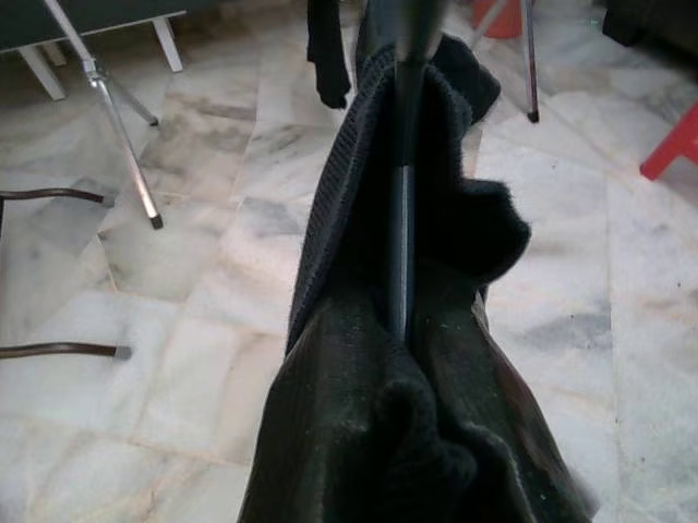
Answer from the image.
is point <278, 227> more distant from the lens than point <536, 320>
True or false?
True
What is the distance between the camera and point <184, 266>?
Approx. 99 centimeters
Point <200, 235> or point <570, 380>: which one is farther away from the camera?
Point <200, 235>
